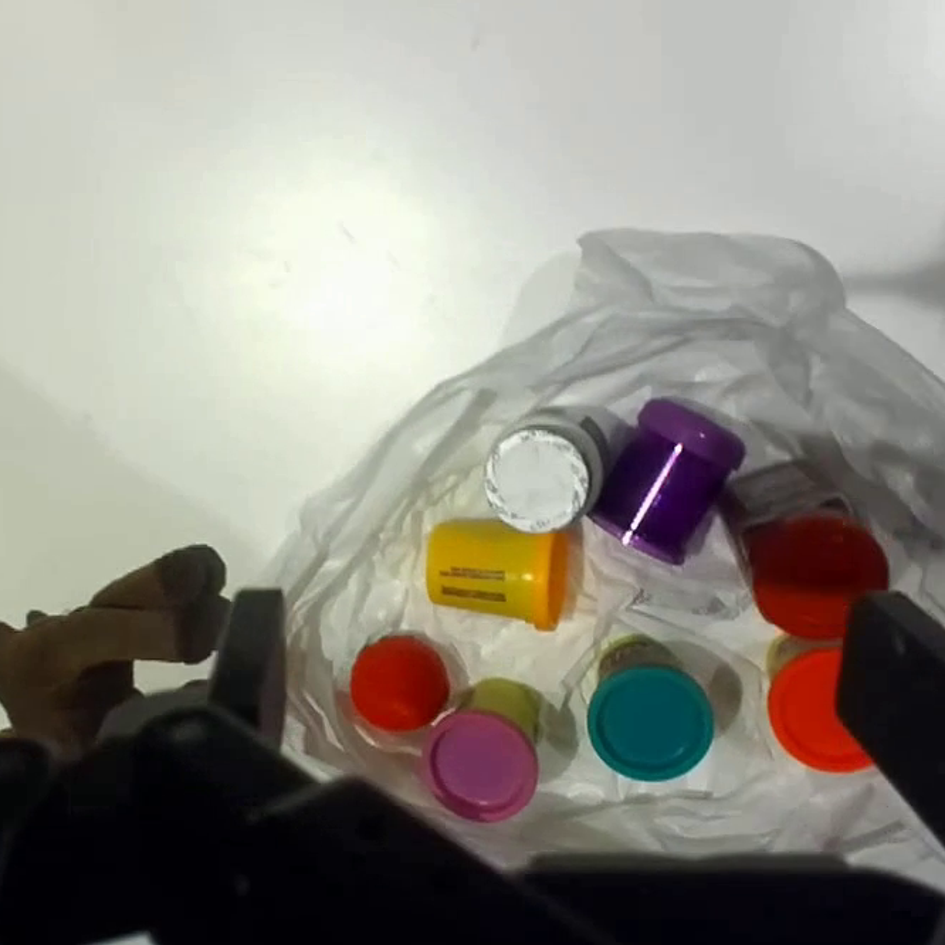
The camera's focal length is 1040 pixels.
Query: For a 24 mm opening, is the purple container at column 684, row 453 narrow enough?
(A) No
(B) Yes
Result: (A)
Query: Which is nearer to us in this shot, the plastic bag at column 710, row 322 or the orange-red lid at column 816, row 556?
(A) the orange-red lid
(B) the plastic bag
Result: (A)
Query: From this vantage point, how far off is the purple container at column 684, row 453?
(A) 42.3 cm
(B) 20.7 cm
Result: (A)
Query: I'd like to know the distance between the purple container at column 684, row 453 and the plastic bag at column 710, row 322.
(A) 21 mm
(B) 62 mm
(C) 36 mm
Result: (B)
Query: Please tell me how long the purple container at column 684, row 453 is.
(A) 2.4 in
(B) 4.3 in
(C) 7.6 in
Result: (A)
